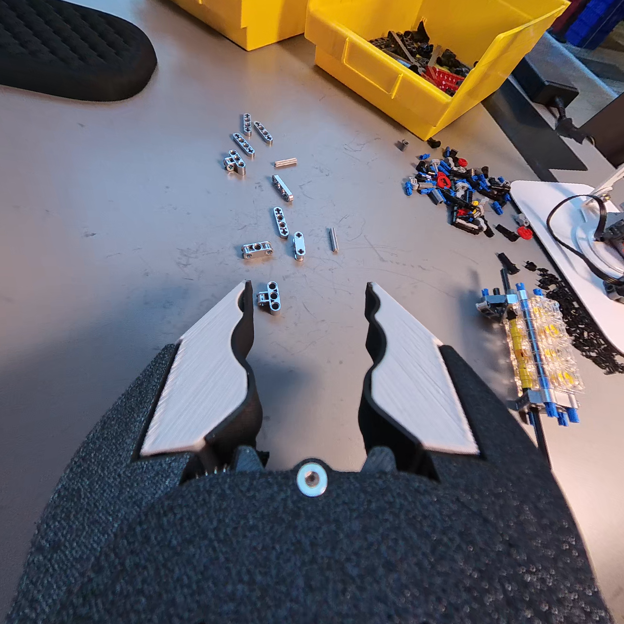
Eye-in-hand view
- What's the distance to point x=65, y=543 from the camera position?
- Roughly 4.7 centimeters.
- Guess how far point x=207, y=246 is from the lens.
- 19.8 centimeters, roughly.
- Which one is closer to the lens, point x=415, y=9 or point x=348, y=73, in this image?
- Point x=348, y=73.
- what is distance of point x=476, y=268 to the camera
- 24.6 centimeters, roughly.
